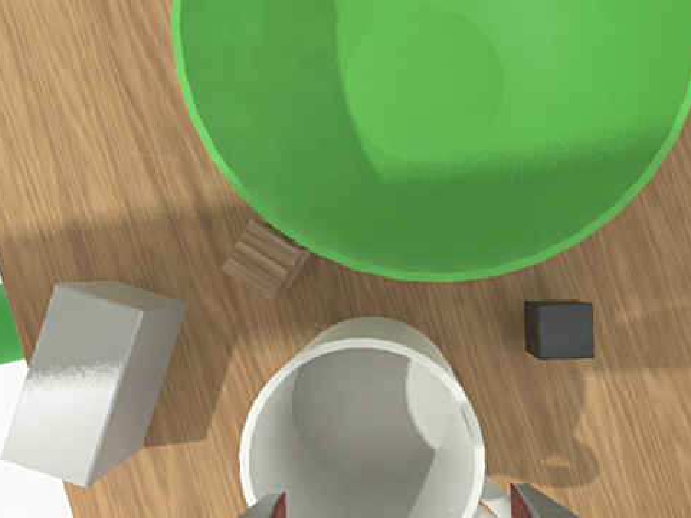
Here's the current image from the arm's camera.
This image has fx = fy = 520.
Along the camera's viewing axis, the bowl at (438, 120) is 25 cm out.
Along the camera's viewing axis, the mug at (369, 430) is 25 cm out.
Along the camera's viewing axis, the block at (559, 328) is 22 cm out.
Along the camera's viewing axis, the surface at (85, 285) is 23 cm out.
Along the camera's viewing axis, the surface at (233, 428) is 26 cm out.
Along the camera's viewing axis, the surface at (238, 163) is 20 cm out.
From the viewpoint of this photo, the surface at (308, 48) is 24 cm away.
